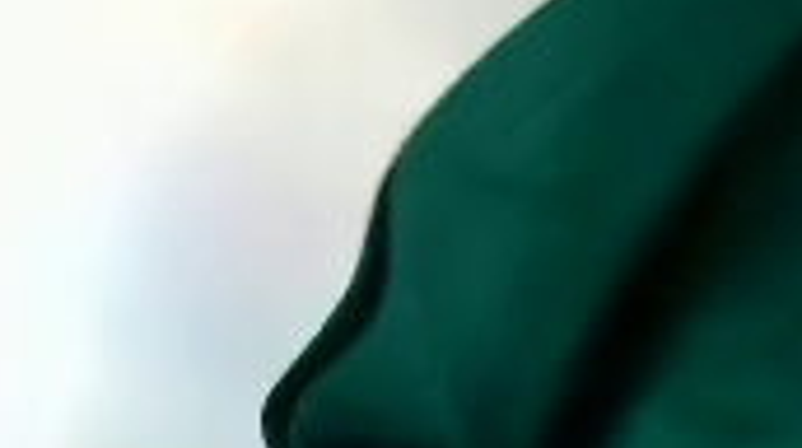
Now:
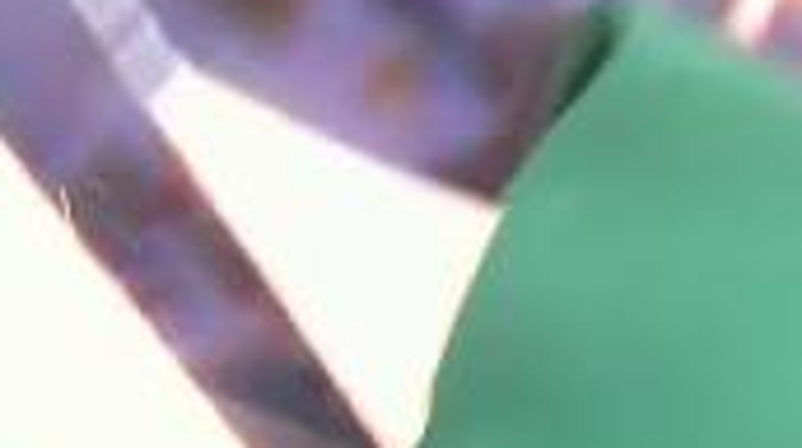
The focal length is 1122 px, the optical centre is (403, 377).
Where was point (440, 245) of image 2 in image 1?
out of view
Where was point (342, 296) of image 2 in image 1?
out of view
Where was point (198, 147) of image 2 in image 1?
out of view
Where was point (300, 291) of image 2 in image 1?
out of view
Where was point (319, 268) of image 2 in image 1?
out of view
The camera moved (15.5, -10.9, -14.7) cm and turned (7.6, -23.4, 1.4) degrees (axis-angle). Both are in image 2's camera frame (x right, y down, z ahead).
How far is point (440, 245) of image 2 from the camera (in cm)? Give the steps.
Match in image 1: out of view, so can't triangulate
Depth by eye ≈ 30.5 cm
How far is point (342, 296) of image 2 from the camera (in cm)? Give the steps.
Match in image 1: out of view, so can't triangulate
Depth by eye ≈ 30.1 cm
